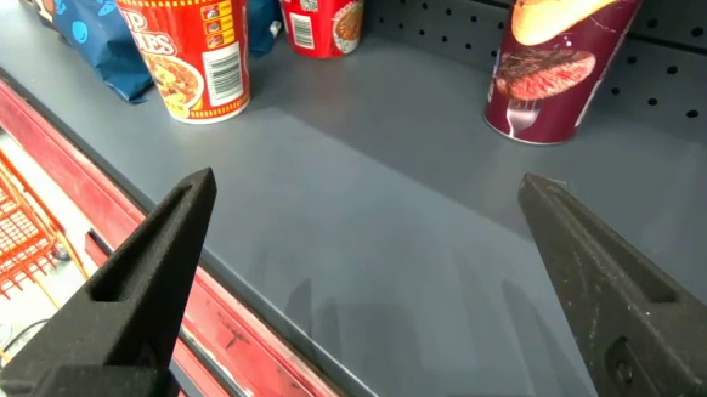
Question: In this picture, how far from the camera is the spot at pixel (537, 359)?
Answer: 184mm.

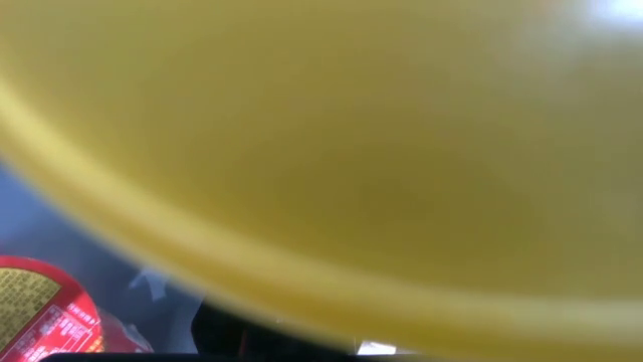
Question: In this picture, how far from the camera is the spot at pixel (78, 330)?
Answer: 113mm.

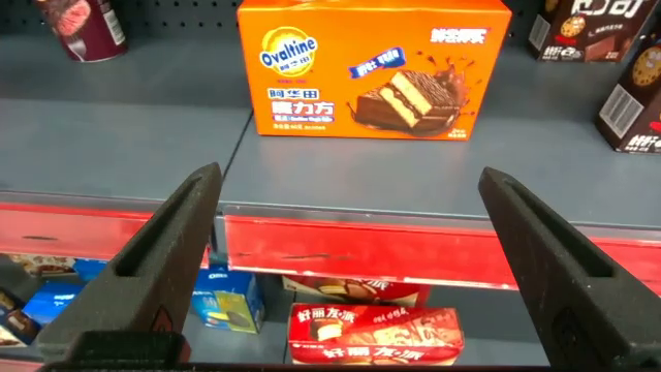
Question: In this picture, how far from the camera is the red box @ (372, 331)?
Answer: 438mm.

